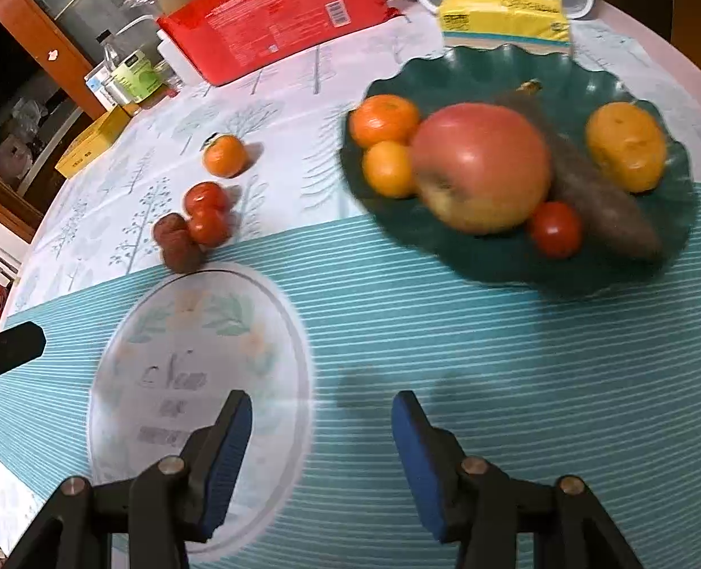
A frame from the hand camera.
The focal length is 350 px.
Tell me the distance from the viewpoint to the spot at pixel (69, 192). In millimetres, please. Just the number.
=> 488
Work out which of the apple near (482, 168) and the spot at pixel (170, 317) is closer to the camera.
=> apple near (482, 168)
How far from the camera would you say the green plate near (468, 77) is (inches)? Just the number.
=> 9.3
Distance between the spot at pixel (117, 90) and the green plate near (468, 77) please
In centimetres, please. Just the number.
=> 64.1
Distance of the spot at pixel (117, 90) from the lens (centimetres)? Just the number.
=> 49.1
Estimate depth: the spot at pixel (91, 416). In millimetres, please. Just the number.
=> 204
